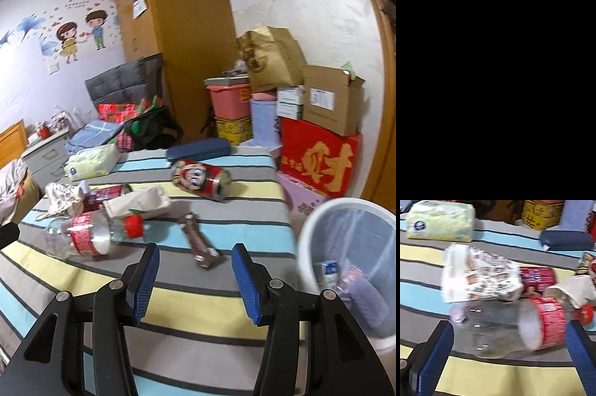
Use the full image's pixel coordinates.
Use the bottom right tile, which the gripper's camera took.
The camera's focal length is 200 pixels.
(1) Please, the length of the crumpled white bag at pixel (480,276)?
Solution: ~3.4 inches
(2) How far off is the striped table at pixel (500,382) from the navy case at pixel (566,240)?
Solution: ~13.3 inches
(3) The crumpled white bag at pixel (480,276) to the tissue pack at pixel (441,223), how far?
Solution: ~8.0 inches
